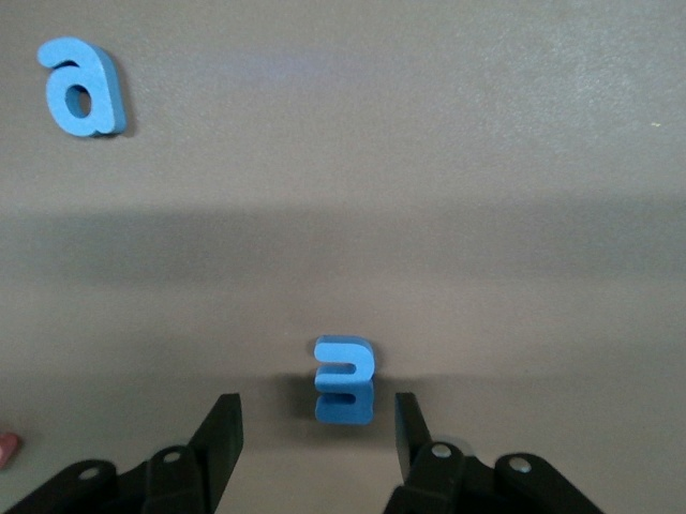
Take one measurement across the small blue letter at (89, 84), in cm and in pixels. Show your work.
Real size ≈ 2.6 cm
Opposite edges: (46, 94), (117, 79)
Apparent size = √((117 - 46)² + (94 - 79)²) = 73 px
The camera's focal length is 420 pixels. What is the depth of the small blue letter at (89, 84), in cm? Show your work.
Distance = focal length × real size / apparent size = 420 × 2.6 / 73 = 15.0 cm
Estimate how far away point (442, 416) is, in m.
0.18
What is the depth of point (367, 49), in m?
0.15
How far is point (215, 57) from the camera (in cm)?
15.1
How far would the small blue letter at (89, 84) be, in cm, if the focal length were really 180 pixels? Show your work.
Distance = focal length × real size / apparent size = 180 × 2.6 / 73 = 6.4 cm
